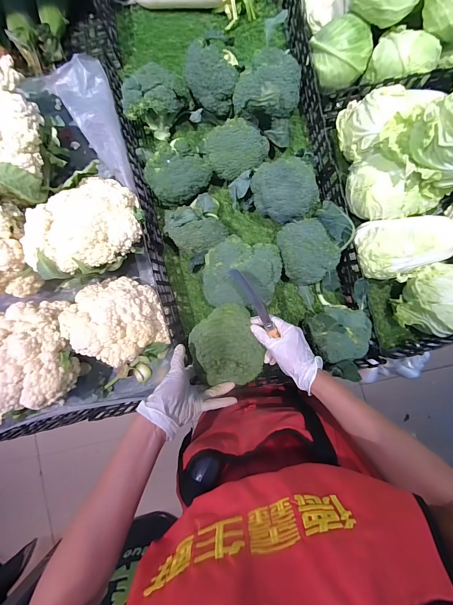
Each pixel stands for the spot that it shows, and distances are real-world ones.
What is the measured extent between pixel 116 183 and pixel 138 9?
0.405 metres

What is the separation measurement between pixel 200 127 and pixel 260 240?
27.2 cm

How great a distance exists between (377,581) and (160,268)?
54.0cm

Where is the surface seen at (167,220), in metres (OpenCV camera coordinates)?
(-0.114, -0.159, 0.588)

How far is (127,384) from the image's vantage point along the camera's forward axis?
693 millimetres

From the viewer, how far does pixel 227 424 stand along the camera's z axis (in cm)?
51.4

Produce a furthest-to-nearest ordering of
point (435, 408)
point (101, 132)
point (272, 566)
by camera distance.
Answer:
point (435, 408) → point (101, 132) → point (272, 566)

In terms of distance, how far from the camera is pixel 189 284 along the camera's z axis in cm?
67.5

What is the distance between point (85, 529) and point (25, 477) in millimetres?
1686

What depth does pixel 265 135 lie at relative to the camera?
0.596 meters

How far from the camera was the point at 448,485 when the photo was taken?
0.333 metres

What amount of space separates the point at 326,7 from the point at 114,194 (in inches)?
21.81

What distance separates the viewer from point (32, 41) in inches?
24.72

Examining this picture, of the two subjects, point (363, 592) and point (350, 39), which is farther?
point (350, 39)

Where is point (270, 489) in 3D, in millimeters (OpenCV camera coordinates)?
(43, 183, 296)

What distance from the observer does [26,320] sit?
1.910 ft

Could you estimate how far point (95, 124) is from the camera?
0.610 m

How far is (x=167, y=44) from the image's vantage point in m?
0.639

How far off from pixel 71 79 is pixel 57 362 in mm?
548

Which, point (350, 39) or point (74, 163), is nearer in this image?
point (350, 39)

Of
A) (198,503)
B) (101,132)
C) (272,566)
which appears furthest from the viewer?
(101,132)

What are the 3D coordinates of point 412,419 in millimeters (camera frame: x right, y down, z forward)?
(842, 531, 1372)

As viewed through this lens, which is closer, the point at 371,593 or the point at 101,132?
the point at 371,593
